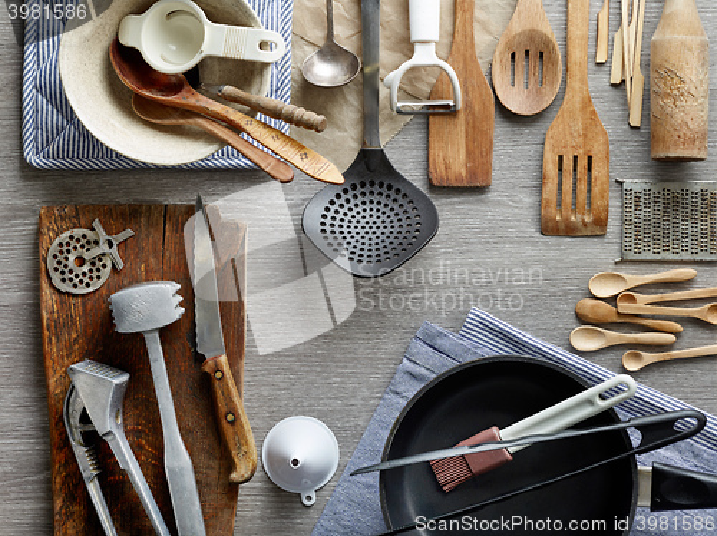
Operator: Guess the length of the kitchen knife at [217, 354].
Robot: 23.7 centimeters.
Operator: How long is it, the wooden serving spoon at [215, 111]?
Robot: 20.7 centimeters.
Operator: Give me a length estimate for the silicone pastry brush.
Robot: 17.3 centimeters.
